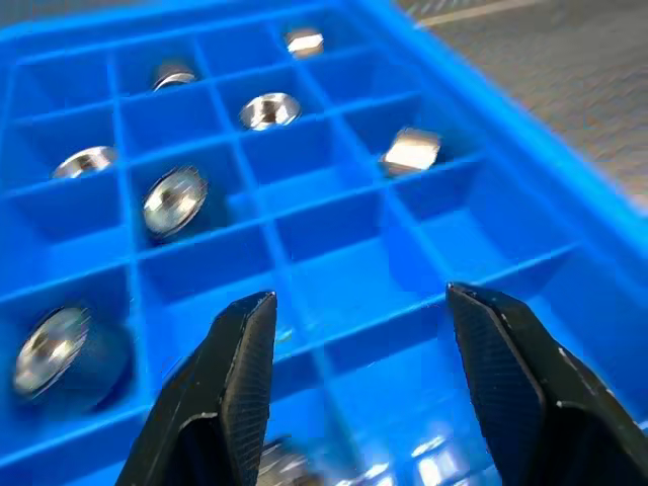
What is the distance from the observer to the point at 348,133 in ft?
0.634

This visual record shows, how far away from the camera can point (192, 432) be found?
2.42 inches

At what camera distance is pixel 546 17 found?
0.383 meters

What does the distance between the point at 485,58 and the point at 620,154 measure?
141mm

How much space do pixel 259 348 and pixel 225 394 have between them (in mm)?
20

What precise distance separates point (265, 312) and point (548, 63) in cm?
36.1

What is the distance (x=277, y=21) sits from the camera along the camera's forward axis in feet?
0.778

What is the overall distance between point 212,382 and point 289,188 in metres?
0.158

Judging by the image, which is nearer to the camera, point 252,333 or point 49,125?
point 252,333

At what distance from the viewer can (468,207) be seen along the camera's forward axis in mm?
200

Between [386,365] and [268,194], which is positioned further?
[268,194]

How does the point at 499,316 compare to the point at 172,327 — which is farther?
the point at 172,327

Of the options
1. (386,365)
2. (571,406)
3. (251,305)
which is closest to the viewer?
(571,406)

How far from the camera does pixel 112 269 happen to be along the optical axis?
14.9 cm

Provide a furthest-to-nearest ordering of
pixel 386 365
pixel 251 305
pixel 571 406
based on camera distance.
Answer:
pixel 386 365, pixel 251 305, pixel 571 406

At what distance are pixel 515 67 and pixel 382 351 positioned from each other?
0.982ft

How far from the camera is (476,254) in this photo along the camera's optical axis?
188 millimetres

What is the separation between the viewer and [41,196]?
0.177 m

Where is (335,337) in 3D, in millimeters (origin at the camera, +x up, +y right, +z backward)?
(-29, 3, -128)

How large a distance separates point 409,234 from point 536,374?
0.102 metres

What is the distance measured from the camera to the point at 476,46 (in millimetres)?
356

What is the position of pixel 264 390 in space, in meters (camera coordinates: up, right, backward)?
(-0.031, -0.013, -0.086)

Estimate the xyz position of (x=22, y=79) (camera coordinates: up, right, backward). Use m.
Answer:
(0.090, -0.162, -0.210)
